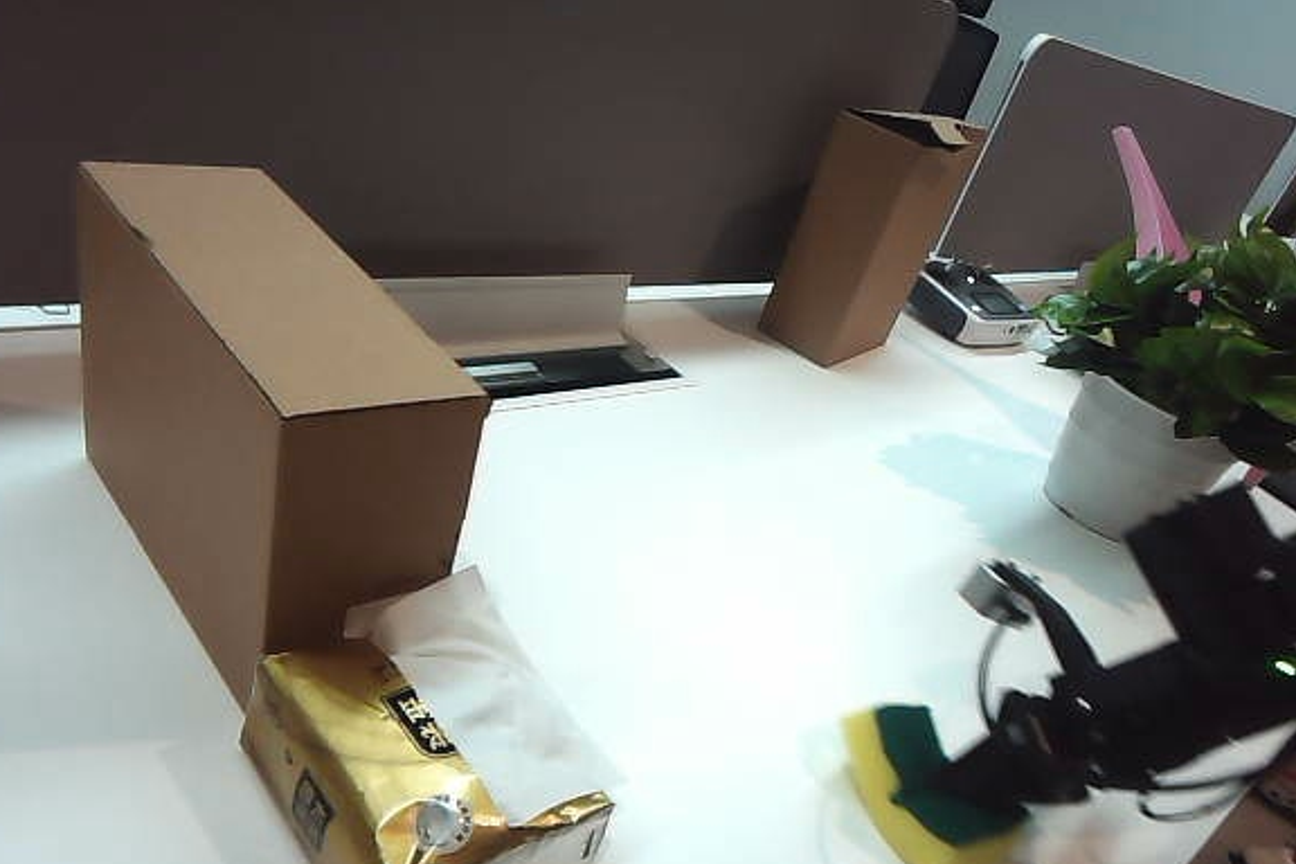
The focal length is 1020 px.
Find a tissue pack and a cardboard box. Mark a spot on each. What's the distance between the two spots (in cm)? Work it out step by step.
Tissue pack: at (415, 851), depth ≈ 38.1 cm
Cardboard box: at (284, 430), depth ≈ 38.0 cm
Difference in the image plane ≈ 16.4 cm
Depth difference = 38.1 - 38.0 = 0.1 cm
Distance = √(difference in the image plane² + depth difference²) = √(16.4² + 0.1²) = 16.4 cm
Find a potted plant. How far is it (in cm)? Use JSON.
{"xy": [1220, 358], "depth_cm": 80.4}
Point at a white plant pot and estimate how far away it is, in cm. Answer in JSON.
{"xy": [1119, 469], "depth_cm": 91.0}
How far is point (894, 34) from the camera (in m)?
1.044
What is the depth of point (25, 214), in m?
0.625
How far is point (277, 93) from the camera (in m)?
0.677
